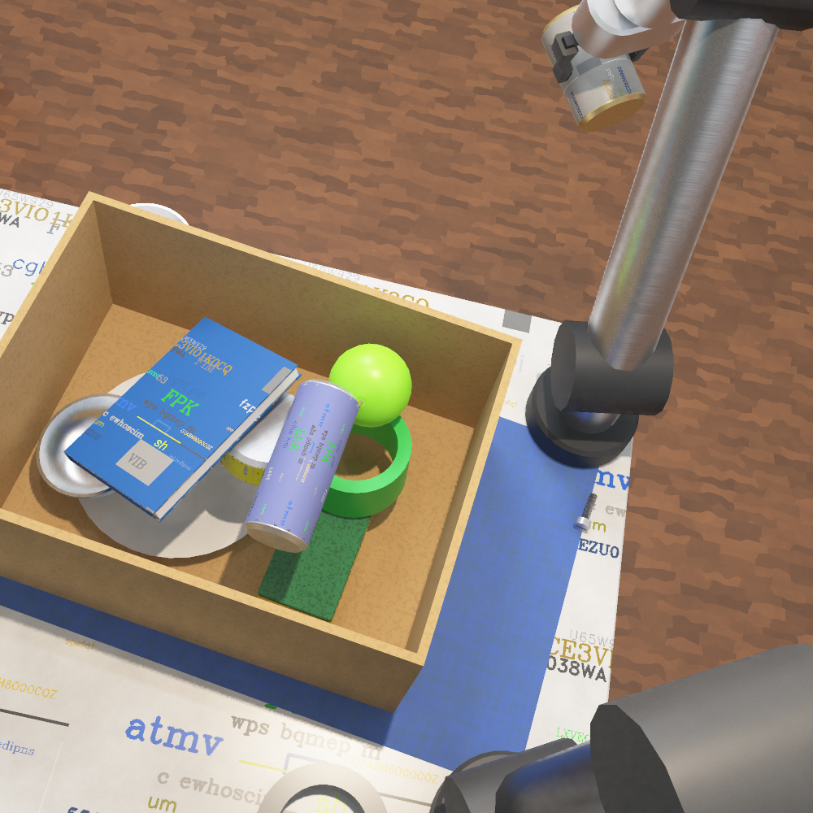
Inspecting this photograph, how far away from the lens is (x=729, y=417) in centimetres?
204.3

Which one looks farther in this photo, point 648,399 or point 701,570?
point 701,570

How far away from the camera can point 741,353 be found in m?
2.116

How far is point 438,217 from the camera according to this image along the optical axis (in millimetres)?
2164

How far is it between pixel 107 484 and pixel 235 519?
0.139m

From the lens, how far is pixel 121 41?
7.408 feet

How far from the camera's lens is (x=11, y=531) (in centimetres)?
80.8

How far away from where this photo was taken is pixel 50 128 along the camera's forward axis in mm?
2129

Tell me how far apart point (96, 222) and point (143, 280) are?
0.083 meters

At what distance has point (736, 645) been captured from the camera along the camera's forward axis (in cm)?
183.2

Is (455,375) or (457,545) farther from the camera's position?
(455,375)

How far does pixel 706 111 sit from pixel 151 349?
1.873ft

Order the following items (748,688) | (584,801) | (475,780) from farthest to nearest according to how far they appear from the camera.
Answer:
(475,780), (584,801), (748,688)

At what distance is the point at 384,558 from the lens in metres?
0.994

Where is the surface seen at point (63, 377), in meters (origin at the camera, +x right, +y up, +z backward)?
(-0.324, 0.027, -1.009)

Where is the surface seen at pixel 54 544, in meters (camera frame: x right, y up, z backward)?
(-0.265, -0.104, -0.804)

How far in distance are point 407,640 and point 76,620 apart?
0.955 feet

